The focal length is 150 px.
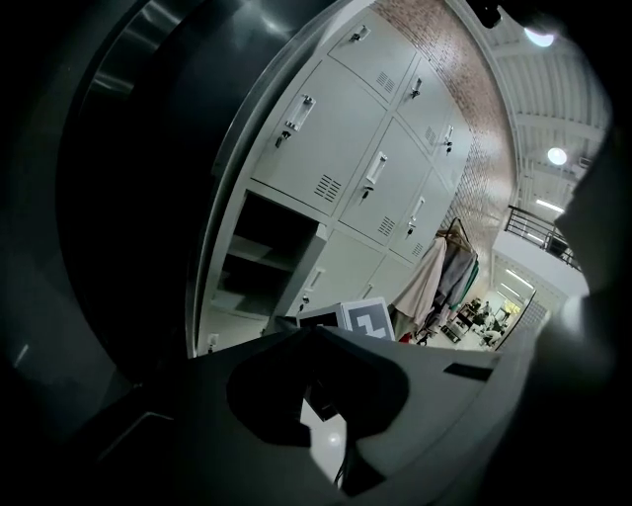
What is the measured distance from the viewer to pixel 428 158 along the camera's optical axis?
1.532 ft

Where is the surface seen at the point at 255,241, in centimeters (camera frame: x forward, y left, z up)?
(57.8, 23.8, 3.5)

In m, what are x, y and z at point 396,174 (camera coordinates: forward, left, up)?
(0.457, -0.293, 0.270)

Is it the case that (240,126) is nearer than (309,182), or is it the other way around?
(240,126)

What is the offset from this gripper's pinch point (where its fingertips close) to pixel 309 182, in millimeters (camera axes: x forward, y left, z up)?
(280, 20, 241)

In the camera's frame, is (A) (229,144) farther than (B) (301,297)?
No

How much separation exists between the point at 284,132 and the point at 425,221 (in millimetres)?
682

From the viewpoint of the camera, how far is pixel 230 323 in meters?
0.509

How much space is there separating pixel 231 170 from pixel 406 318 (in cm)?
141.6

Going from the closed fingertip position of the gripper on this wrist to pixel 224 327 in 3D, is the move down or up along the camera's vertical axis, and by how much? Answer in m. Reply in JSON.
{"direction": "down", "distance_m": 0.260}

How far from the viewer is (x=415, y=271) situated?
106.1 cm

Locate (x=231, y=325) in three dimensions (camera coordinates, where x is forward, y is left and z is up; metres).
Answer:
(0.515, 0.330, -0.303)

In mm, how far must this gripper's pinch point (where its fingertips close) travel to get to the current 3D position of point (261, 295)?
562

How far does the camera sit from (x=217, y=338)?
1.714 feet

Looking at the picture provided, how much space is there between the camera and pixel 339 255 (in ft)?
1.717

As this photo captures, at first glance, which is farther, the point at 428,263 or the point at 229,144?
the point at 428,263

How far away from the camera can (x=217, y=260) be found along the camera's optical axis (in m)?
0.399

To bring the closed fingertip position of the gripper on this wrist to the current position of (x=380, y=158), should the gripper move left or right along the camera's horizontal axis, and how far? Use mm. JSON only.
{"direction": "right", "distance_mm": 209}

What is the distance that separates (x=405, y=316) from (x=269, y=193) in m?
1.294

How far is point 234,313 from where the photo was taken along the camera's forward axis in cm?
49.4

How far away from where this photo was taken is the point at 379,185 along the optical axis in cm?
45.6

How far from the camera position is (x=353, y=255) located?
0.542m

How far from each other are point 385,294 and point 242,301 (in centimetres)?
68.4

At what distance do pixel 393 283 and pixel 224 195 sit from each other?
801 mm

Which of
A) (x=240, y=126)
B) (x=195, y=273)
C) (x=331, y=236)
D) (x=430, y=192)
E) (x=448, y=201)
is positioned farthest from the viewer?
(x=448, y=201)

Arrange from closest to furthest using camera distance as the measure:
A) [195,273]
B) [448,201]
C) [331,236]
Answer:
1. [195,273]
2. [331,236]
3. [448,201]

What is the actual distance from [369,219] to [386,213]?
0.079 m
